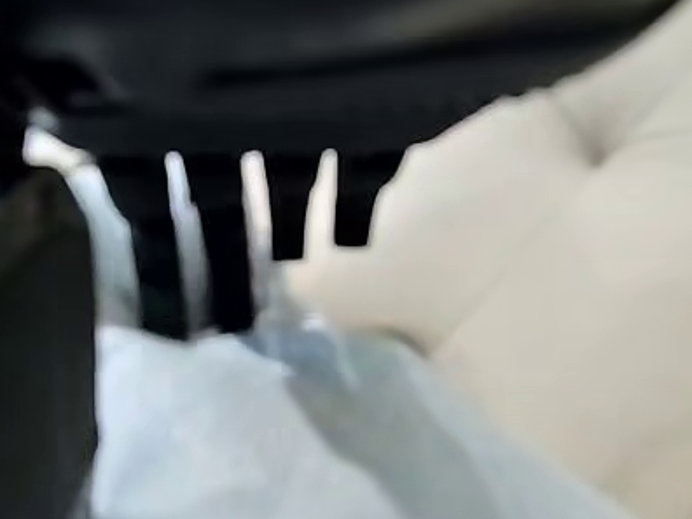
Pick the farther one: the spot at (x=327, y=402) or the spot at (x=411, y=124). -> My answer is the spot at (x=327, y=402).
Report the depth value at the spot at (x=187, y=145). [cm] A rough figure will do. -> Around 7 cm.
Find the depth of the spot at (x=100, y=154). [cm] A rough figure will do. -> The camera is 7 cm from the spot at (x=100, y=154).
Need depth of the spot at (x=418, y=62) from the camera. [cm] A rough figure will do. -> About 6 cm.
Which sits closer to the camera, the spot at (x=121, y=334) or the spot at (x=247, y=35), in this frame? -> I'd say the spot at (x=247, y=35).
